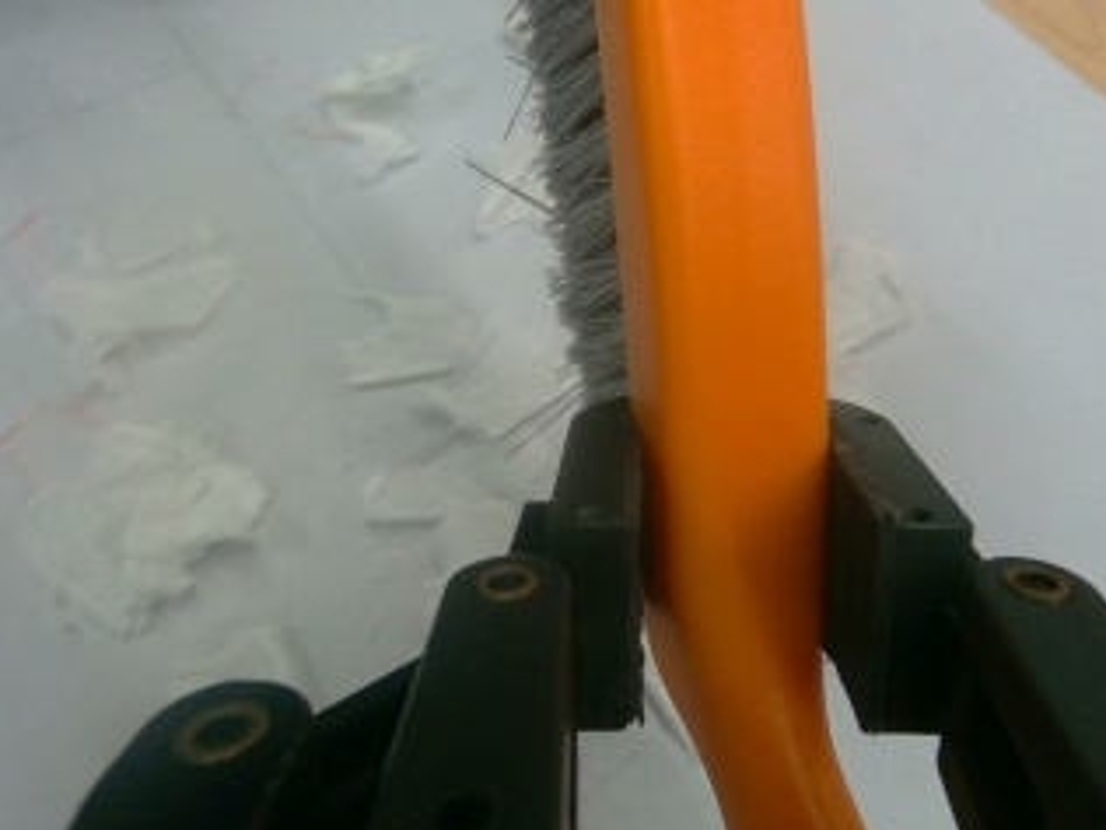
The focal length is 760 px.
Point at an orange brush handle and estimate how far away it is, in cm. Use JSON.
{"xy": [701, 57], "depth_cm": 8.1}
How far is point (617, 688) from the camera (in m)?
0.078
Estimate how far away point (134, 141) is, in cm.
27.8
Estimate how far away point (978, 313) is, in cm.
27.2
